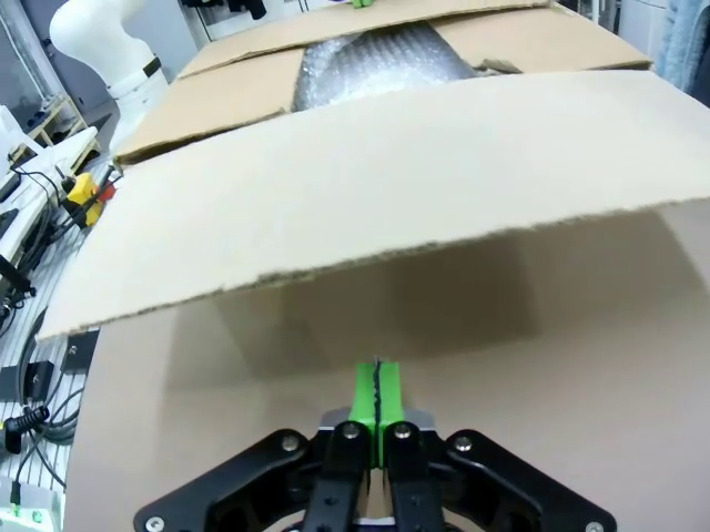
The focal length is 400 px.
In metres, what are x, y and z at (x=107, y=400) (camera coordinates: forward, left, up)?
(0.231, 0.174, -0.088)

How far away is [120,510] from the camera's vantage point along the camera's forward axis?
0.586 feet

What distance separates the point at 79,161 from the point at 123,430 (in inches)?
36.83

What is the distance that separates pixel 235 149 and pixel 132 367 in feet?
0.566

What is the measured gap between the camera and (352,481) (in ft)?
0.283

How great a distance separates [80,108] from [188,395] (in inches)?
212.20

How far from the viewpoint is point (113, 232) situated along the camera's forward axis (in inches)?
6.44

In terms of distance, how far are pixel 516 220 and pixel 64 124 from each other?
3.669 metres

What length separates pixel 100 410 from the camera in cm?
22.7

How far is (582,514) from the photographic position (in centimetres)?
6.5

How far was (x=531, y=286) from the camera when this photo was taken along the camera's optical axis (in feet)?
0.723

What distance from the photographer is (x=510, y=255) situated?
0.238 m

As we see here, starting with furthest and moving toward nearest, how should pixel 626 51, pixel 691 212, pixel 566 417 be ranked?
1. pixel 691 212
2. pixel 626 51
3. pixel 566 417

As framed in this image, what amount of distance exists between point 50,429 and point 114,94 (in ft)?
1.951

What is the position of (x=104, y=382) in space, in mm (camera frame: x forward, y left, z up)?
(241, 182, -79)

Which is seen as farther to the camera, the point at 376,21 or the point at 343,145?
the point at 376,21

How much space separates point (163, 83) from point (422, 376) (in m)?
0.750

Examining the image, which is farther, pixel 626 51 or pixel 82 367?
pixel 82 367

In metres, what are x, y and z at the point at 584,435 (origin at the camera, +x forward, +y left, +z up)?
(0.161, -0.112, -0.079)

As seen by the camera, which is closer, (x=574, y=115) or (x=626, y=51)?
(x=574, y=115)

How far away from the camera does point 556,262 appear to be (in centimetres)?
22.7

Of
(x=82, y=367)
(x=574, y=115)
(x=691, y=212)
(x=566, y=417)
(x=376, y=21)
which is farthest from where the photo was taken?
(x=82, y=367)

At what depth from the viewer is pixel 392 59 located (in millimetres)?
242
